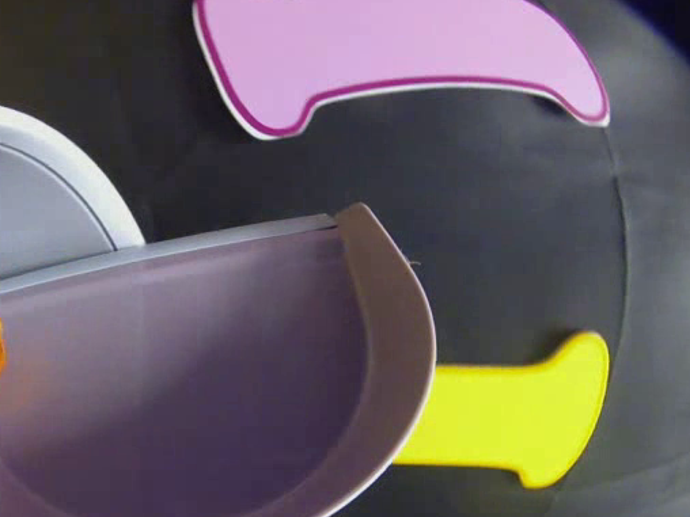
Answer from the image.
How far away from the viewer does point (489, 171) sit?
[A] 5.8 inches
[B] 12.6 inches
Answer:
[B] 12.6 inches
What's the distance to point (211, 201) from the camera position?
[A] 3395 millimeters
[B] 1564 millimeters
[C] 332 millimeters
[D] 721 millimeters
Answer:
[C] 332 millimeters
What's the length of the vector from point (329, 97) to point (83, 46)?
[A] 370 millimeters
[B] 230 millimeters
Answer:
[B] 230 millimeters
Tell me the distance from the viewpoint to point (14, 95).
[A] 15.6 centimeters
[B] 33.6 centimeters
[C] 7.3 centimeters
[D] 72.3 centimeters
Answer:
[B] 33.6 centimeters
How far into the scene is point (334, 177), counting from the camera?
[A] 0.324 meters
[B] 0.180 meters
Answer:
[A] 0.324 meters
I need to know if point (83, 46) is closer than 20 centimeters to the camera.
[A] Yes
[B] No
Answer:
[B] No
